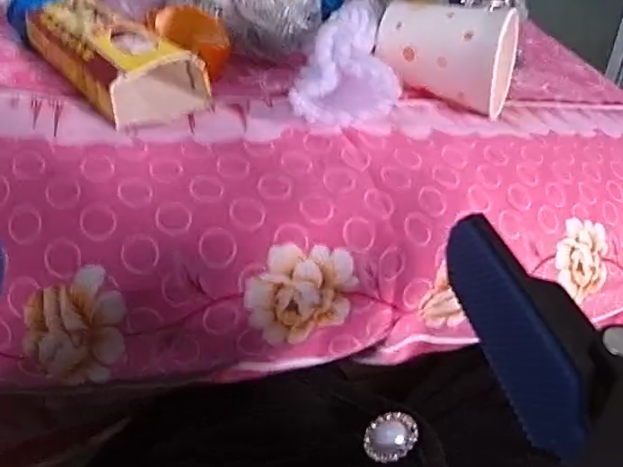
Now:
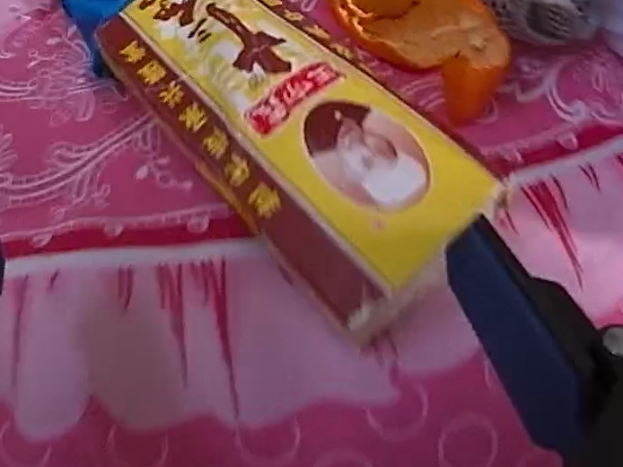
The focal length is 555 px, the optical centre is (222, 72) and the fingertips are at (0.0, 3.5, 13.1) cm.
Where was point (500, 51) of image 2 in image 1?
[226, 44]
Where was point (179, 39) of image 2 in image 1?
[66, 14]
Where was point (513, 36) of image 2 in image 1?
[245, 52]
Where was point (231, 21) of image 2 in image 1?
[92, 8]
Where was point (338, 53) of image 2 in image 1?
[137, 23]
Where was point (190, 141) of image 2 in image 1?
[61, 62]
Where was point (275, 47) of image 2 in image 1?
[109, 17]
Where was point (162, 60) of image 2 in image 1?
[58, 20]
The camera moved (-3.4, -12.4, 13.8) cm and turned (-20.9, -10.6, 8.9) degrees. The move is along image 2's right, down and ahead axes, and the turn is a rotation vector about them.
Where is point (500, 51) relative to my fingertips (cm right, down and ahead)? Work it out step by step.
Match in image 1: (226, 44)
Lens distortion: significant, but it mostly cancels in the depth
Without the rotation = (226, 44) rotated by (20.9, 10.6, -8.9) degrees = (314, -184)
Parallax in y = -184 − 51 = -235 px
Pixels from centre = -184 − 72 = -256 px
Depth = (focal length × move down − pixels from centre × move ahead) / parallax = (555 × (-12.4) − (-256) × 13.8) / (-235) = (-6882 − (-3532.8)) / (-235) = -3349.2 / (-235) = 14.3 cm
Right of the camera ≈ 7.9 cm
Down from the camera ≈ -0.6 cm
From the fingertips = (right, down, depth) − fingertips = (7.9, -0.6, 14.3) − (0.0, 3.5, 13.1) = (7.9, -4.1, 1.2) cm
Between the fingers? no
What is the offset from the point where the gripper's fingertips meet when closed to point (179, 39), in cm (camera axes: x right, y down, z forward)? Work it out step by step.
Match in image 1: (66, 14)
Lens distortion: small
Without the rotation = (66, 14) rotated by (20.9, 10.6, -8.9) degrees = (139, -182)
Parallax in y = -182 − 39 = -221 px
Pixels from centre = -182 − 72 = -254 px
Depth = (focal length × move down − pixels from centre × move ahead) / parallax = (555 × (-12.4) − (-254) × 13.8) / (-221) = (-6882 − (-3505.2)) / (-221) = -3376.8 / (-221) = 15.3 cm
Right of the camera = (x − centre x) × depth / focal length = (179 − 222) × 15.3 / 555 = -1.2 cm
Down from the camera = (y − centre y) × depth / focal length = (39 − 72) × 15.3 / 555 = -0.9 cm
From the fingertips = (right, down, depth) − fingertips = (-1.2, -0.9, 15.3) − (0.0, 3.5, 13.1) = (-1.2, -4.4, 2.2) cm
Between the fingers? no
